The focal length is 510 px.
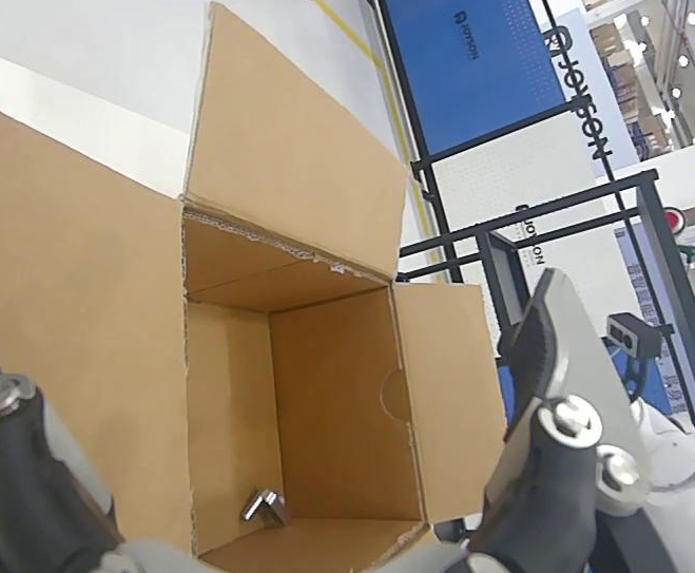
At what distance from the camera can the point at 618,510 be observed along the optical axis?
8.2 cm

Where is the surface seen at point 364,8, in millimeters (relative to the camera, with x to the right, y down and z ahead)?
(129, -1991, 3518)

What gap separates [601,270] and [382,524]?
297.8 cm

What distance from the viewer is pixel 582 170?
122.45 inches

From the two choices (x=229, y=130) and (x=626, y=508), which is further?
(x=229, y=130)

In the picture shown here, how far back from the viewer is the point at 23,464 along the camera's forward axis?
6.9cm

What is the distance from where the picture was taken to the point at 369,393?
51.3 centimetres

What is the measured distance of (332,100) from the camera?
38.0 cm

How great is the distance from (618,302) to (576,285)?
0.774ft

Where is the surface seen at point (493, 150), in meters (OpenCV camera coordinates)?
(0.943, -0.884, 3.324)

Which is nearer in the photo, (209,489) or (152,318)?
(152,318)

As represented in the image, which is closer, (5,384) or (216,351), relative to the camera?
(5,384)

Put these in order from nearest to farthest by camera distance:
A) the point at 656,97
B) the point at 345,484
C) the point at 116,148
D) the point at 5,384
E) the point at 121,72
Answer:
the point at 5,384 < the point at 116,148 < the point at 345,484 < the point at 121,72 < the point at 656,97

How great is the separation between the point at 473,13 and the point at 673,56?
2523 millimetres

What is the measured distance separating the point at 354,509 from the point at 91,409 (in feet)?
1.25

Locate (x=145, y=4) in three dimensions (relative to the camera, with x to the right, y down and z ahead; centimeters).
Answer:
(-63.2, -88.4, 146.6)

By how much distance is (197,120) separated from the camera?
0.26 m

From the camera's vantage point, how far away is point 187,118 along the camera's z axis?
1.53 meters

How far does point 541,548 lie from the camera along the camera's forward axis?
0.07m

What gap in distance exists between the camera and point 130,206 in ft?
0.71

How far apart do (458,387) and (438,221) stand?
3.03 meters

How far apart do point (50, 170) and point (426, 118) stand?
3.58 metres

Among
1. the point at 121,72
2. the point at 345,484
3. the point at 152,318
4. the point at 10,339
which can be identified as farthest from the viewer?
the point at 121,72
